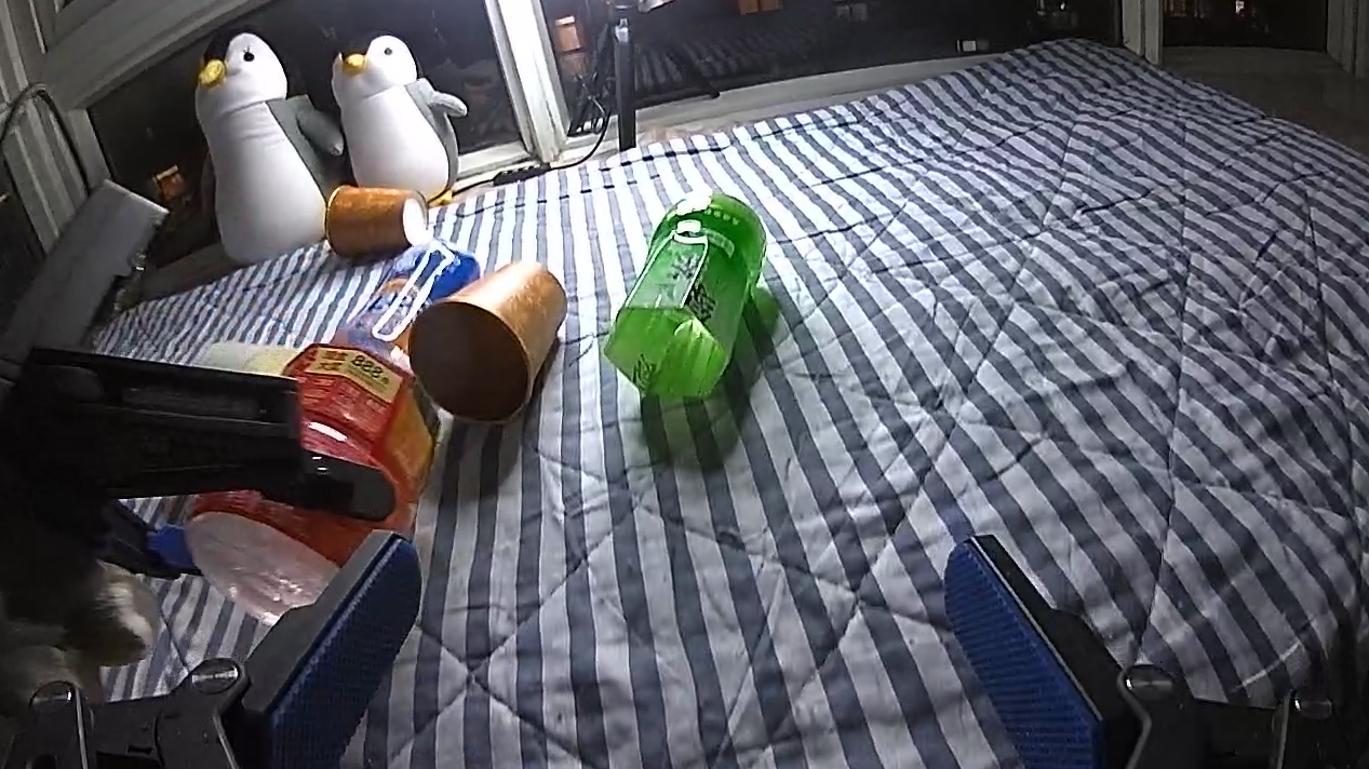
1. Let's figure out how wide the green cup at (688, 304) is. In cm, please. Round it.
It's about 6 centimeters across.
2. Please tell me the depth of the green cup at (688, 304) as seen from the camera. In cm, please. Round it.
The green cup at (688, 304) sits about 31 centimeters away.
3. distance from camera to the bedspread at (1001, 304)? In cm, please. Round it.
Looks like 35 centimeters.
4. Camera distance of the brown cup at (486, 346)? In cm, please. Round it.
Estimated at 33 centimeters.
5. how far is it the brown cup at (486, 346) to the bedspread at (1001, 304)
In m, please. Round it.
approx 0.28 meters
